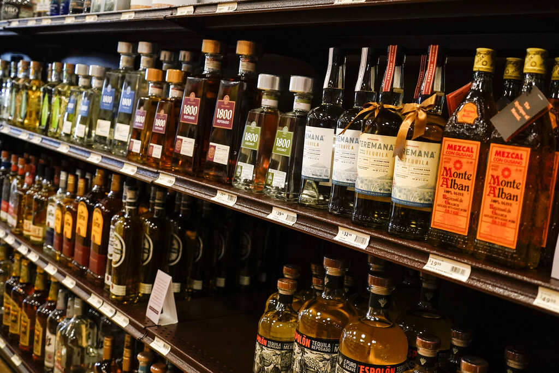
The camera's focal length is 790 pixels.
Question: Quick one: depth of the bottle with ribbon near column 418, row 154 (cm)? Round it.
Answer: It's 123 centimetres away.

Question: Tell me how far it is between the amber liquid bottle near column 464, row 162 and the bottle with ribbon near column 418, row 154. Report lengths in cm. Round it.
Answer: My estimate is 8 centimetres.

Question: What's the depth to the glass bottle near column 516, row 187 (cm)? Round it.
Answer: Estimated at 112 centimetres.

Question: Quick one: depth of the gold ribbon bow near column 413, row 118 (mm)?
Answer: The camera is 1231 millimetres from the gold ribbon bow near column 413, row 118.

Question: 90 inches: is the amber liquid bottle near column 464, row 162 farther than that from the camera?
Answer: No

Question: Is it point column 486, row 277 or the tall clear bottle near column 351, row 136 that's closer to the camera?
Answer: Point column 486, row 277 is in front.

